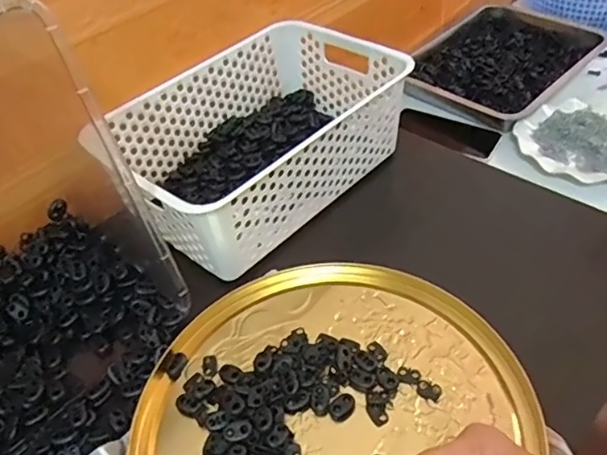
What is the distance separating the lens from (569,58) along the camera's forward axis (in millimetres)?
933

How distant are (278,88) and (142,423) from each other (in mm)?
453

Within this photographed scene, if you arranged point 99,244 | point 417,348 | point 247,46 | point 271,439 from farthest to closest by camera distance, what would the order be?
point 247,46 → point 99,244 → point 417,348 → point 271,439

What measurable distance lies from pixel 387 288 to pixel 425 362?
80mm

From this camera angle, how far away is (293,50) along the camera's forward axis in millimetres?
702

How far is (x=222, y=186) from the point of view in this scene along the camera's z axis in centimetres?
62.6

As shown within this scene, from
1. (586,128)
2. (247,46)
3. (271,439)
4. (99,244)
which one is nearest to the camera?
(271,439)

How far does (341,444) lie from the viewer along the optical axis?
409 mm

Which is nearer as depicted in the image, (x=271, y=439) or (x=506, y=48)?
(x=271, y=439)

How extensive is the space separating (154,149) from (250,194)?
195mm

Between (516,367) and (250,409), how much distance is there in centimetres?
20.9

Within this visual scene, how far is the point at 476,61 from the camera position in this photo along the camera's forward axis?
3.142 feet

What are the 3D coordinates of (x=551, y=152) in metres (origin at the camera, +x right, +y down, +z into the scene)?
(0.346, -0.105, 0.777)

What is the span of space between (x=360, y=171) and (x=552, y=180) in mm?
303

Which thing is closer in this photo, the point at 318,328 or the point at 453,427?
the point at 453,427

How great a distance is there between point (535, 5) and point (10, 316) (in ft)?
3.318

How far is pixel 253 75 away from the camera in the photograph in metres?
0.693

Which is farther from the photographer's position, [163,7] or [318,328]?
[163,7]

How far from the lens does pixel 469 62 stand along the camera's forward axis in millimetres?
960

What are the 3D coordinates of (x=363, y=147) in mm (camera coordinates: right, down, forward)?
(64, -86, 594)

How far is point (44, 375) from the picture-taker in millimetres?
465

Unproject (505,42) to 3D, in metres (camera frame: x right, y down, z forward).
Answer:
(0.365, -0.334, 1.000)

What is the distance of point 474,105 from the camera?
2.722 feet
